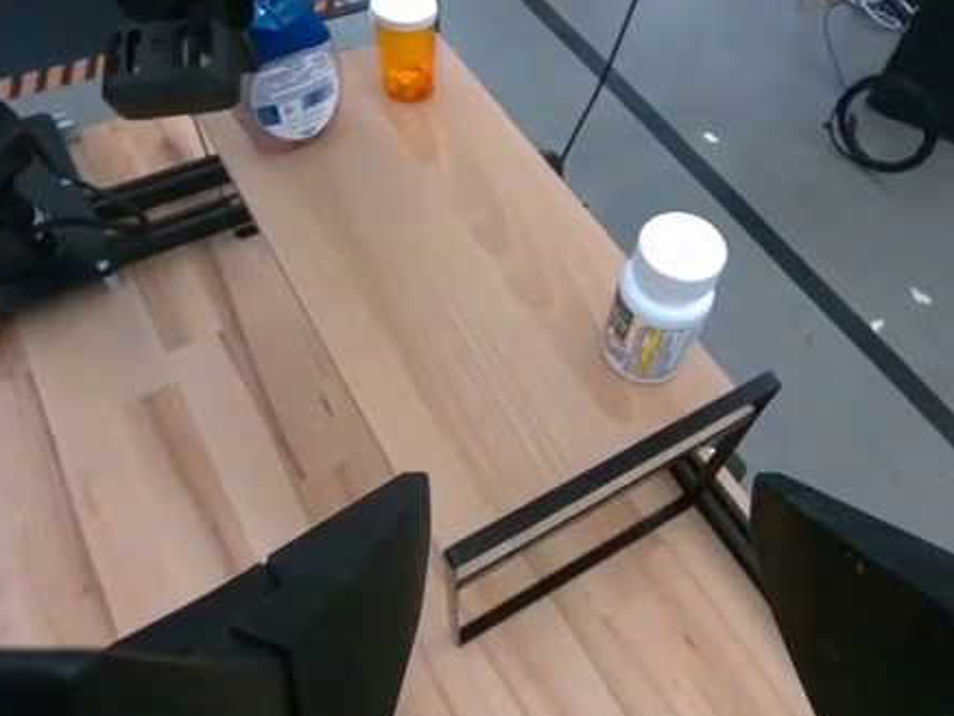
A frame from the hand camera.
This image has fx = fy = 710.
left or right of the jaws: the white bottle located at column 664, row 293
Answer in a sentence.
With the gripper as reference, the white bottle located at column 664, row 293 sits to the right.
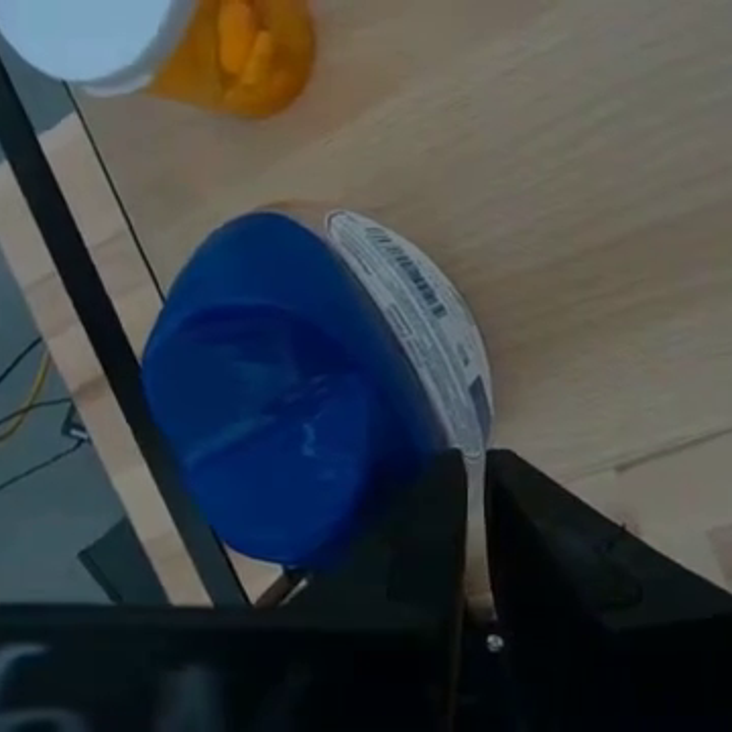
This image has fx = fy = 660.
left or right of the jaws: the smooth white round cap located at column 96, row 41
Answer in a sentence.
With the gripper as reference, the smooth white round cap located at column 96, row 41 sits to the left.
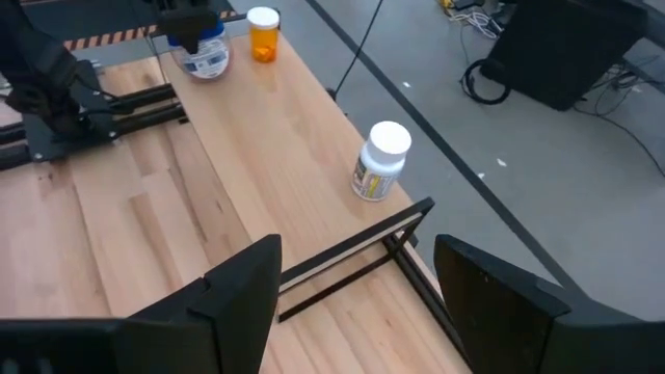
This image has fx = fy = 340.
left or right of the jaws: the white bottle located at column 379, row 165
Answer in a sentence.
With the gripper as reference, the white bottle located at column 379, row 165 sits to the right.
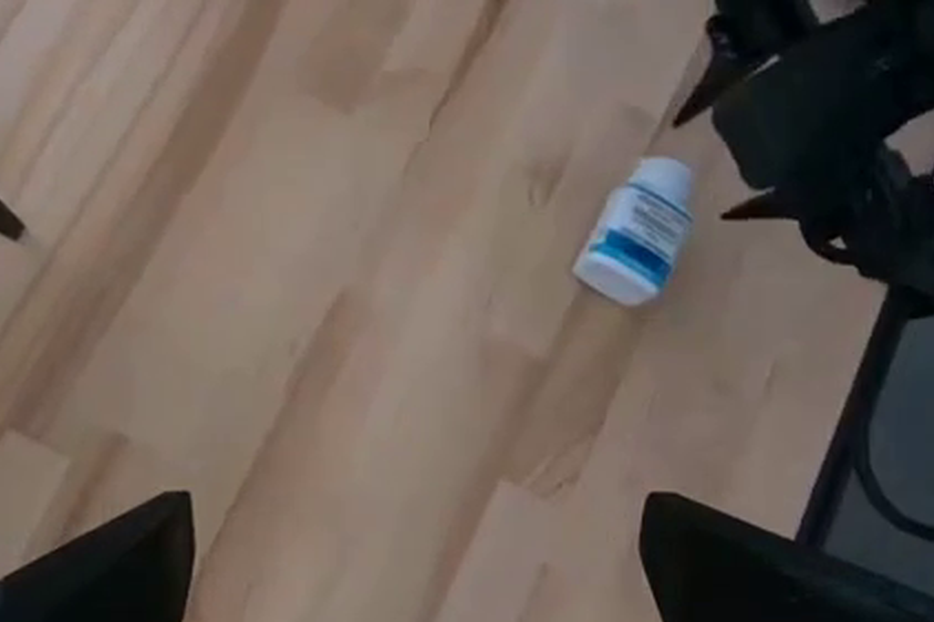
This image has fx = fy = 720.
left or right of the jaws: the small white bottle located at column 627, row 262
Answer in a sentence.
With the gripper as reference, the small white bottle located at column 627, row 262 sits to the right.
